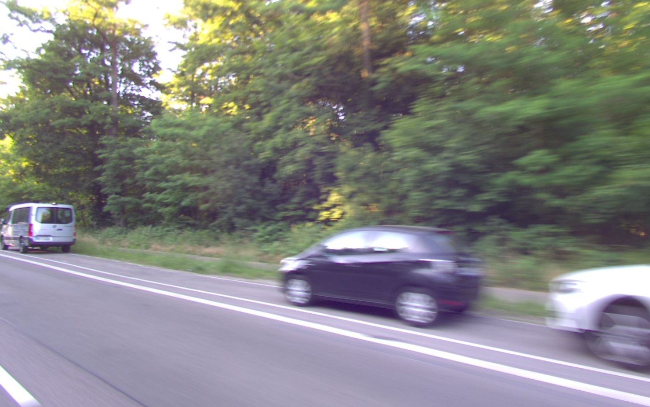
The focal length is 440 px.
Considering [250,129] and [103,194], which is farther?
[103,194]

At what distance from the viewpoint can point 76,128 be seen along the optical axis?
101 feet

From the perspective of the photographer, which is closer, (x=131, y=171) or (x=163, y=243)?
(x=163, y=243)

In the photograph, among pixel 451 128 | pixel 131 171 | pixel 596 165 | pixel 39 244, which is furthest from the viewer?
pixel 131 171

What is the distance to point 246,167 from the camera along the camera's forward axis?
1978 centimetres

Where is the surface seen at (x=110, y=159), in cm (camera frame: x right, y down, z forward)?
(-1362, -274, 2878)

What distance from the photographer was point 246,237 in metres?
20.9

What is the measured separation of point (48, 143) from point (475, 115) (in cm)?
2935

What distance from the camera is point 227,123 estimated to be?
23.5 m

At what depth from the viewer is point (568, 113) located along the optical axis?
1071 centimetres

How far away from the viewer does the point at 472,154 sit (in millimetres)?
12783

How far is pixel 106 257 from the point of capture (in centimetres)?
2125

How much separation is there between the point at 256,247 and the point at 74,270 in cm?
673

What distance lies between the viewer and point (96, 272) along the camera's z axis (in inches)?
569

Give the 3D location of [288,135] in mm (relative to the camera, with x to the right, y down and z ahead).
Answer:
(-1563, -2871, 19212)

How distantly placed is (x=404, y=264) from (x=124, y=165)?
88.3 feet

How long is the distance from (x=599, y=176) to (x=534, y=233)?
2.11 meters

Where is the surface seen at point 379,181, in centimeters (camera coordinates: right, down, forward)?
(217, -84, 1728)

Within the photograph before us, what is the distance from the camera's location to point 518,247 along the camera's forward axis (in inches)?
465

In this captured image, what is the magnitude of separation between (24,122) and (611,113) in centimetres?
3195

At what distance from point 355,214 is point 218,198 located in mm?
10081

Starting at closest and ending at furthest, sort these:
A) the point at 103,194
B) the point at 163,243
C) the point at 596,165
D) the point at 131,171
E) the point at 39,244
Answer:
the point at 596,165, the point at 39,244, the point at 163,243, the point at 131,171, the point at 103,194

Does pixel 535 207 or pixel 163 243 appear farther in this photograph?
pixel 163 243
